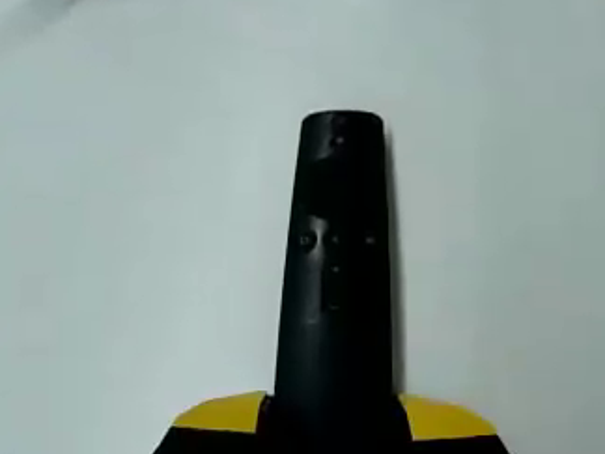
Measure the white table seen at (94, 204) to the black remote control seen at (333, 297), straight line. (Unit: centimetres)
14.5 cm
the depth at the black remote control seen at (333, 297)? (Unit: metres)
0.123 m
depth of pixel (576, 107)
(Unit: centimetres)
17.6 cm
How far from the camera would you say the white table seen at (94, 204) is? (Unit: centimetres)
19.3 cm
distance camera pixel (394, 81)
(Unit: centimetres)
20.1 cm
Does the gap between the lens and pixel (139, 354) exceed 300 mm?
no
